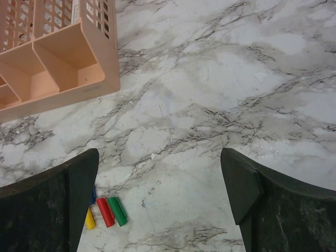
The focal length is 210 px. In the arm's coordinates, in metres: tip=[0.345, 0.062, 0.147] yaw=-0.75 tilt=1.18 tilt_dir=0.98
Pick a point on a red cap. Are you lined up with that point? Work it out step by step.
Red cap: at (105, 211)
Going straight down, the gripper lands at: (196, 166)
Gap right in the picture ≈ -0.129 m
Gap up in the picture ≈ -0.060 m
Picture right, in the arm's axes = (cos(yaw), sin(yaw)) = (cos(-0.75), sin(-0.75)) = (0.732, -0.682)
Picture up, in the arm's axes = (-sin(yaw), cos(yaw)) = (0.682, 0.732)
Move = gap right × picture right + gap up × picture up = -0.129 × (0.732, -0.682) + (-0.060) × (0.682, 0.732) = (-0.135, 0.044) m
New position = tip + move = (0.345, 0.062) + (-0.135, 0.044) = (0.210, 0.106) m
Distance to move = √((-0.135)² + 0.044²) = 0.142 m
Lined up (within 0.02 m)? 0.142 ≥ 0.02, so no
